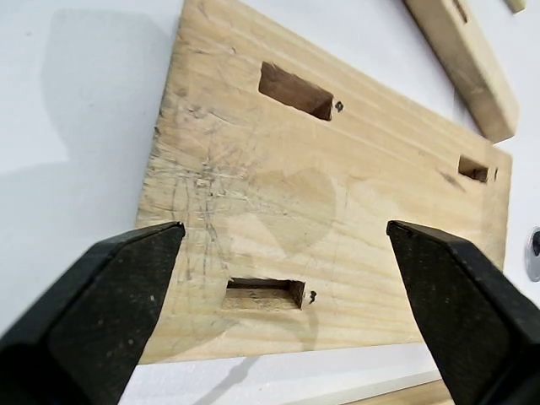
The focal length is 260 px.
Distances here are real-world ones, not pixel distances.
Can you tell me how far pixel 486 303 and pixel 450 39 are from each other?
0.695ft

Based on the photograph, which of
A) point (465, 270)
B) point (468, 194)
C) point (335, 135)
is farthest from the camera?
point (468, 194)

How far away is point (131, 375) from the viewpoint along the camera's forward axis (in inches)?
2.79

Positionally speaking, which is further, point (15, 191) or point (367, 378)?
point (367, 378)

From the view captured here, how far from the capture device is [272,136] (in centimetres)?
12.1

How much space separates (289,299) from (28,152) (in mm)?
129

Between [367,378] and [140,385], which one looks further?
[367,378]

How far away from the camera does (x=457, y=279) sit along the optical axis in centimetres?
6.2

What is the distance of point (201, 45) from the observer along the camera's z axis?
4.22 inches

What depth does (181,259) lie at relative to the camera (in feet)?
0.35

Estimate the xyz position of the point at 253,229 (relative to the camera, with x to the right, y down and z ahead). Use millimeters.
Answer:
(-12, 7, 118)

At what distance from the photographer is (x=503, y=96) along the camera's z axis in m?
0.20

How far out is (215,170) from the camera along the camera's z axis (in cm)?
11.1

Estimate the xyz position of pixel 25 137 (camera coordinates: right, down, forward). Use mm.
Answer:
(-100, -31, 100)

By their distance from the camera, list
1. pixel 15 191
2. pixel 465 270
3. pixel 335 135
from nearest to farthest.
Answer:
pixel 465 270 → pixel 15 191 → pixel 335 135

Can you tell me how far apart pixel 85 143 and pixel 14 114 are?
0.03 m

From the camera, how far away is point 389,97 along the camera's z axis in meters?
0.15

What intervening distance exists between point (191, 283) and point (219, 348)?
1.25 inches

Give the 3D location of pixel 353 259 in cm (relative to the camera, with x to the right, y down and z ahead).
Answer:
(4.1, 2.4, 14.1)

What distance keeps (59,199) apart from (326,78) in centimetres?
13.4

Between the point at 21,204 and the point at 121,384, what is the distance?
0.276 ft

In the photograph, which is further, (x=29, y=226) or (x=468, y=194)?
(x=468, y=194)

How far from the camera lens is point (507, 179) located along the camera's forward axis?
0.20 m
